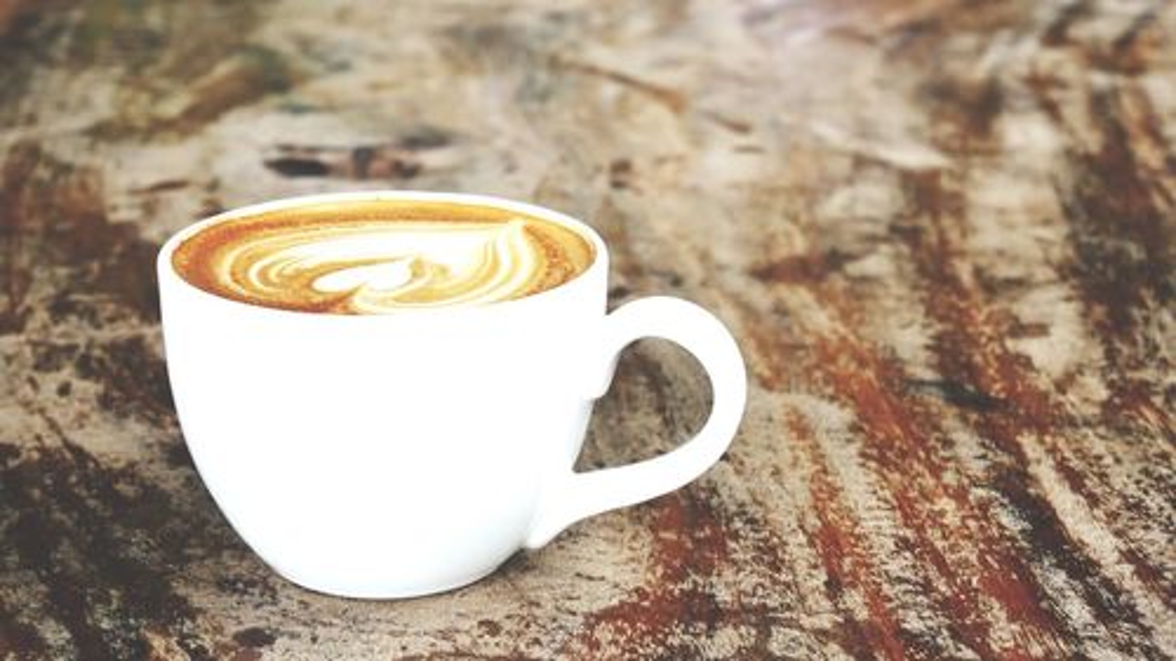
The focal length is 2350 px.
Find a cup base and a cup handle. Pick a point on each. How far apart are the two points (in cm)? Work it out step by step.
Cup base: at (384, 586), depth ≈ 48.3 cm
Cup handle: at (669, 464), depth ≈ 48.8 cm
Gap in the image plane ≈ 6.4 cm
Depth gap = 48.8 - 48.3 = 0.5 cm
Straight-line distance = √(gap in the image plane² + depth gap²) = √(6.4² + 0.5²) = 6.4 cm
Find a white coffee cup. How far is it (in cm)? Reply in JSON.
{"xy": [422, 422], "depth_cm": 45.8}
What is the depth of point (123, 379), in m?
0.603
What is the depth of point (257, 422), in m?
0.462
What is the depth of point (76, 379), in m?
0.600
